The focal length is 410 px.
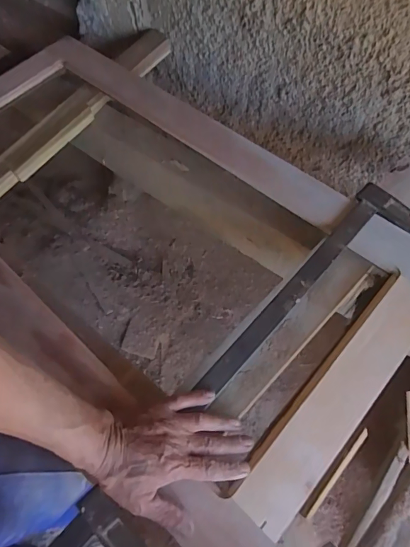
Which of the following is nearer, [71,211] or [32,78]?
[32,78]

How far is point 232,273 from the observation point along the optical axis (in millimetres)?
1346

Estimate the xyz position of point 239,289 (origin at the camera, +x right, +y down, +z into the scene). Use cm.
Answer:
(11.1, 4.8, 132.6)

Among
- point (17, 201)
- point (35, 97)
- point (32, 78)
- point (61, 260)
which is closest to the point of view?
point (32, 78)

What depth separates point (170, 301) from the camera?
1.324 meters

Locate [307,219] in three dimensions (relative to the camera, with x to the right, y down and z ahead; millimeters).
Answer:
(156, -84, 621)

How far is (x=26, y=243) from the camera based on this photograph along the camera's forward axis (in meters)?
1.488

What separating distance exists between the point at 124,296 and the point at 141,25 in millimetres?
781

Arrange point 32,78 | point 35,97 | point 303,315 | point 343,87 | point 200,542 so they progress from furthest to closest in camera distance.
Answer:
point 35,97
point 32,78
point 343,87
point 303,315
point 200,542

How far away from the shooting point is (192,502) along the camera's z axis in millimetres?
459

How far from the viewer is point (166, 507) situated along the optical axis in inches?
17.41

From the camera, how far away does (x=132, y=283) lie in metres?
1.345

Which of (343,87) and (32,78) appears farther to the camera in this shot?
(32,78)

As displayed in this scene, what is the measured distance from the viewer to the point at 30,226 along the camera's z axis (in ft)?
4.931

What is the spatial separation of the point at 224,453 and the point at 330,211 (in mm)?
367

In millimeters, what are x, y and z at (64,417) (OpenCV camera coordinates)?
(-138, 140, 408)

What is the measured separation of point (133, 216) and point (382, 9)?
1.019m

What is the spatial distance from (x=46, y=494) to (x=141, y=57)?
876 mm

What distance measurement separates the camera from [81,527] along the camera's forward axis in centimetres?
45.1

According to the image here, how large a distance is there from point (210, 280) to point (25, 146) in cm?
75.5

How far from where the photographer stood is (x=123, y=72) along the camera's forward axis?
0.797 m

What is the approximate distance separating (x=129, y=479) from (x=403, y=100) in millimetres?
692
